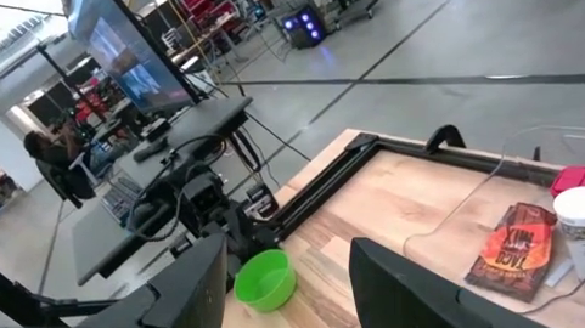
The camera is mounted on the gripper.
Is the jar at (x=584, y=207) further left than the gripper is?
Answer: No.
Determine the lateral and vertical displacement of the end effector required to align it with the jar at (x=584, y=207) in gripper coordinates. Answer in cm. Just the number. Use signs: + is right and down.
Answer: [31.6, 10.0]
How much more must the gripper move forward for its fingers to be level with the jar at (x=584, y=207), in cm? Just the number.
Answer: 25.7
